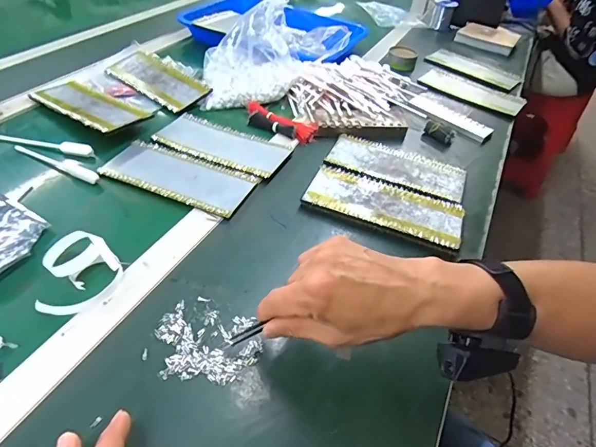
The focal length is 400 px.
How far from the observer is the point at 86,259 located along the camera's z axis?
0.421 metres

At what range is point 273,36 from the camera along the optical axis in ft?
2.127

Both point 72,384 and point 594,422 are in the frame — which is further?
point 594,422

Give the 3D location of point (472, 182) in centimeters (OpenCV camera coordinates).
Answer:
(25.5, -5.9, 58.8)

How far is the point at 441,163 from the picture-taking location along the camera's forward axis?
614 millimetres

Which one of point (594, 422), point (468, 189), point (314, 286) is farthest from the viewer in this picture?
point (594, 422)

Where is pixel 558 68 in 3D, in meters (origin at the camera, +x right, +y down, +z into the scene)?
(0.938, -0.560, 1.454)

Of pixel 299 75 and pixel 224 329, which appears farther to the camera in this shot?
pixel 299 75

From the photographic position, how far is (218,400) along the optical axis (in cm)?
34.1

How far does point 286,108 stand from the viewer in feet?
2.315

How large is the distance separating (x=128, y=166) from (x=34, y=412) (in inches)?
12.64

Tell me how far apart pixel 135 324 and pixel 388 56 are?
2.421ft

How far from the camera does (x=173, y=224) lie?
484 mm

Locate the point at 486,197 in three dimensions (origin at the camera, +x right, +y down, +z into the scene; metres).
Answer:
(0.270, -0.037, 0.578)

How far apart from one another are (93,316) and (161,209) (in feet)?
0.512

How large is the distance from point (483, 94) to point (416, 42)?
1.069 ft

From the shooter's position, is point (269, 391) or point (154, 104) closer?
point (269, 391)

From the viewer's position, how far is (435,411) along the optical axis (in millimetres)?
351

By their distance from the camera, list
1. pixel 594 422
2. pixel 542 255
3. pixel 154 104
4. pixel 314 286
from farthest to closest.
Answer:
1. pixel 542 255
2. pixel 594 422
3. pixel 154 104
4. pixel 314 286

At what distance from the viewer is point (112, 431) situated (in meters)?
0.277

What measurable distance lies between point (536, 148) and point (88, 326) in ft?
6.542

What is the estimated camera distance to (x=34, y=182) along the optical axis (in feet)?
1.686

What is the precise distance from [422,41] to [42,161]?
907mm
